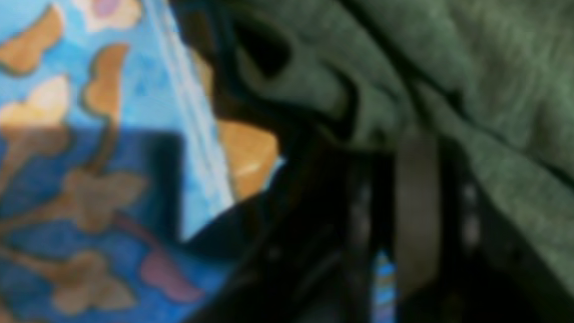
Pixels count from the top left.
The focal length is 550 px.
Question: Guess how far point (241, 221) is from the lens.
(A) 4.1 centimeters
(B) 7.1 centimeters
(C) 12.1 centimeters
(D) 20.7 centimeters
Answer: C

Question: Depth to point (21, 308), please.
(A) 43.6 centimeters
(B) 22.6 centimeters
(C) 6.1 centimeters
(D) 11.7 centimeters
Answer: D

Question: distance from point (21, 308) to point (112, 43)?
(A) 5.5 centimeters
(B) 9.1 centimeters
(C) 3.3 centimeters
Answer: A

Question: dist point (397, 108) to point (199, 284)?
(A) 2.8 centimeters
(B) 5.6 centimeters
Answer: B

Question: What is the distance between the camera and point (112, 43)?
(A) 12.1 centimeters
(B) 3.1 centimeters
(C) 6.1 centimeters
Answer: A

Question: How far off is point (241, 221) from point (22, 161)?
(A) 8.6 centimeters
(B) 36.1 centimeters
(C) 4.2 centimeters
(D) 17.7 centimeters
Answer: C

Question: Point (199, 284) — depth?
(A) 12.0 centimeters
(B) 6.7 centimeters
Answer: A

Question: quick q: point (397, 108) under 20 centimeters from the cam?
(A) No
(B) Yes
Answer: B

